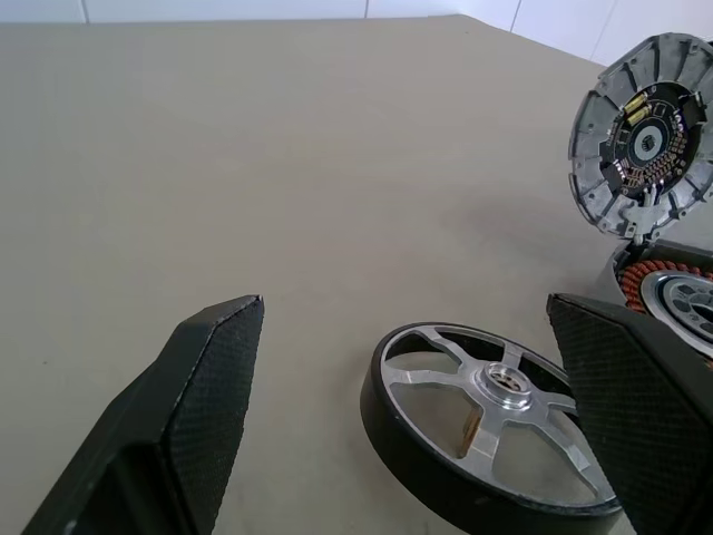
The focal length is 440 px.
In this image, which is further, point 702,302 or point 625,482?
point 702,302

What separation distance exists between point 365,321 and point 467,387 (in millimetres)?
61

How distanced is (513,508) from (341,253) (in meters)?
0.139

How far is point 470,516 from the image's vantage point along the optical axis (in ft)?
0.342

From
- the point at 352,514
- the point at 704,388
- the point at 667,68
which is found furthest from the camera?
the point at 667,68

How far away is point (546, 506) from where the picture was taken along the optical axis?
3.84 inches

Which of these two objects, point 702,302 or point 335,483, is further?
point 702,302

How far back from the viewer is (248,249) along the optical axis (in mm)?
207

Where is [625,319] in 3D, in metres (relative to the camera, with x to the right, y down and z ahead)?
(0.047, 0.008, 0.076)

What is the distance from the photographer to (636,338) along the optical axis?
7.0cm

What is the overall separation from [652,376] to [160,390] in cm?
7.3

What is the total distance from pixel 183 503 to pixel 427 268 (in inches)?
6.67

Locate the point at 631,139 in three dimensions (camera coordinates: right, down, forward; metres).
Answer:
(0.123, -0.059, 0.192)

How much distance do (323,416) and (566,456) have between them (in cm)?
7.1

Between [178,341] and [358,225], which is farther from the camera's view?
[358,225]

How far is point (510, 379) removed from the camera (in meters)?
0.133

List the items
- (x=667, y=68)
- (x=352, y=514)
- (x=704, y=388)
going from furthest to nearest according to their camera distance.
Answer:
(x=667, y=68)
(x=352, y=514)
(x=704, y=388)

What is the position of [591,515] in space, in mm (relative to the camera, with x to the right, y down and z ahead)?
(54, 56, 99)

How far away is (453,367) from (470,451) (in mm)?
52

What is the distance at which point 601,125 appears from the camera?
19.0cm

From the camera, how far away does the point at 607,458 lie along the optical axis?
7.9 cm

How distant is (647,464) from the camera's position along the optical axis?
0.068 meters

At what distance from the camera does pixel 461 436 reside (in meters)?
0.136
